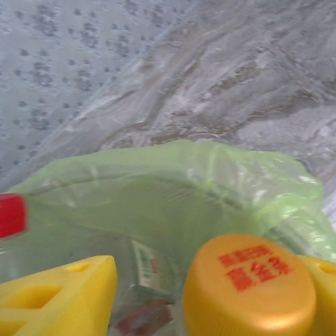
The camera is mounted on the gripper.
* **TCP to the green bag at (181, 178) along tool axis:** 5.9 centimeters
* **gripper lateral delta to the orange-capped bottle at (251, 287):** 1.1 centimeters right
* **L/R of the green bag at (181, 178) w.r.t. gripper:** Left
